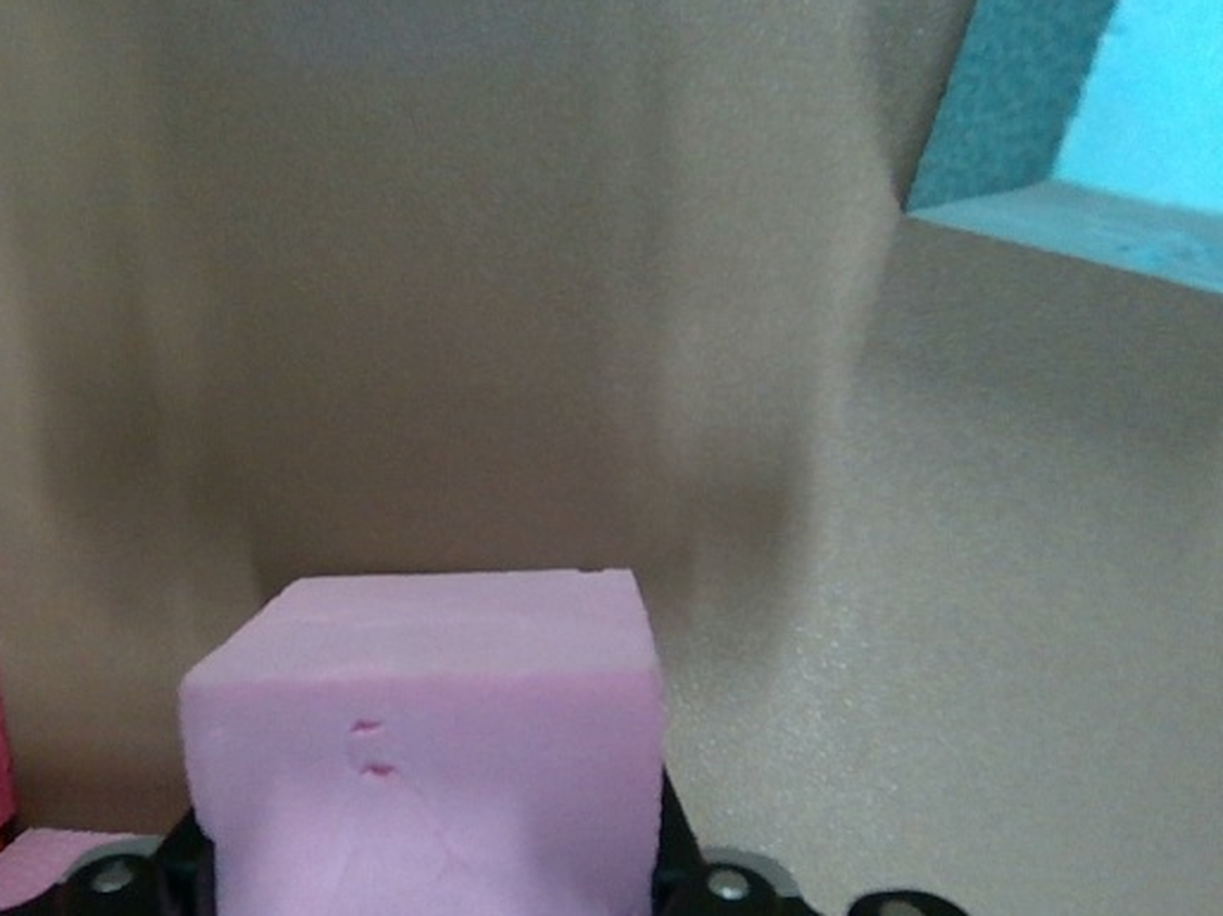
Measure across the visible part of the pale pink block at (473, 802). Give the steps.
Actual span ~ 6.1 cm
Edges: (196, 802), (657, 802)
Span in pixels = 657 - 196 = 461 px
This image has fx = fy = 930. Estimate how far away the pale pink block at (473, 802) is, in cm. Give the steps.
Distance from the camera = focal length * actual span / span in pixels = 930 * 6.1 / 461 = 12.3 cm
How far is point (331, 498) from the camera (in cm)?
17.6
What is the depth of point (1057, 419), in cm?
15.4
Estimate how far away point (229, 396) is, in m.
0.175
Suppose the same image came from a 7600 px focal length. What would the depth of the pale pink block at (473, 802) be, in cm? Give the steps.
Distance from the camera = focal length * actual span / span in pixels = 7600 * 6.1 / 461 = 100.6 cm
